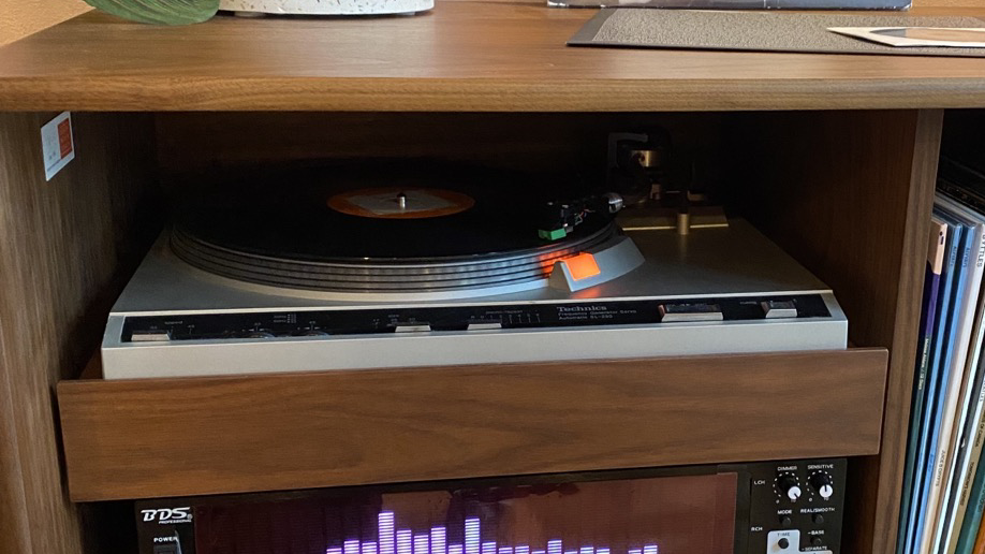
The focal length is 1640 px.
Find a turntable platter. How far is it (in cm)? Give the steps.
Position in the image: (387, 227)
Edges: (174, 227), (615, 227)
Apparent size = 615 − 174 = 441 px
Actual size ≈ 30.1 cm
Distance from the camera = focal length × actual size / apparent size = 1640 × 30.1 / 441 = 111.9 cm
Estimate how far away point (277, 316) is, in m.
1.023
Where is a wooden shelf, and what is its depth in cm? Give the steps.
Position in the image: (465, 423)
Edges: (63, 436), (880, 396)
Apparent size = √((880 − 63)² + (436 − 396)²) = 818 px
Actual size ≈ 51.7 cm
Distance from the camera = focal length × actual size / apparent size = 1640 × 51.7 / 818 = 103.7 cm
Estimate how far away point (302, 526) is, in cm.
106.4
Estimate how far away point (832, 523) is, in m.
1.132
